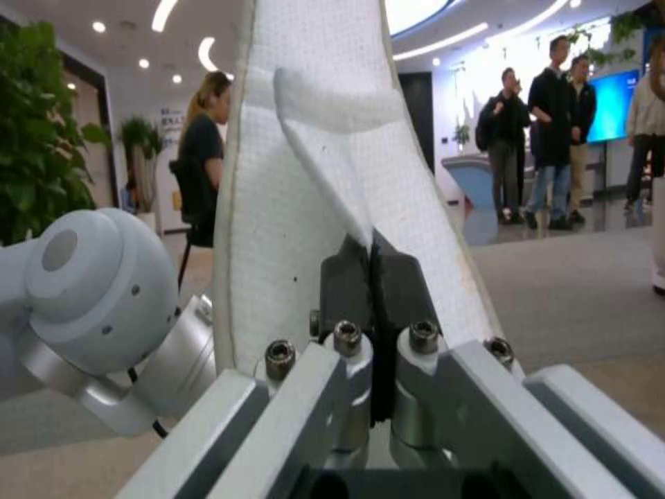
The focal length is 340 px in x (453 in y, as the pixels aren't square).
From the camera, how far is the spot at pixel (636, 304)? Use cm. Estimated at 168.3 cm.
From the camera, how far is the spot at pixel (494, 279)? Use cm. Estimated at 236.6 cm.
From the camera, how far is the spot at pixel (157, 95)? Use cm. Estimated at 573.8 cm.
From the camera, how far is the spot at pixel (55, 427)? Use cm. Estimated at 131.7 cm.
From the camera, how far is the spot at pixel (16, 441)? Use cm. Estimated at 126.9 cm.
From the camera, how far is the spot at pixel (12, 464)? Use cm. Estimated at 115.9 cm.
